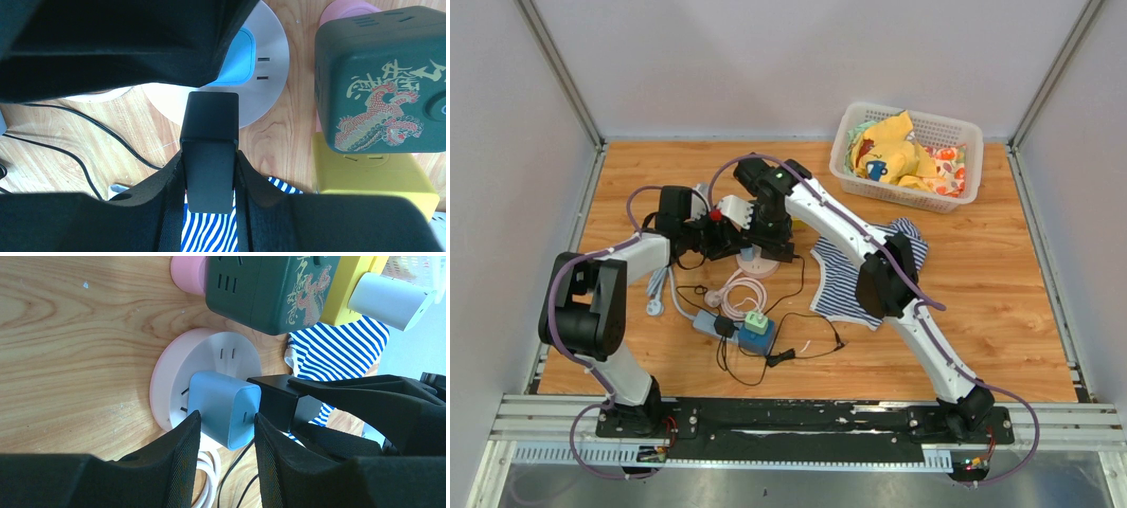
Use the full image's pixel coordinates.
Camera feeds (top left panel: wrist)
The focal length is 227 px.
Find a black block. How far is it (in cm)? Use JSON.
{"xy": [209, 142], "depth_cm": 11.0}
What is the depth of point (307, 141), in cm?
21.8
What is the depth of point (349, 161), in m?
0.14
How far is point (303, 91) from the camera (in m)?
0.19
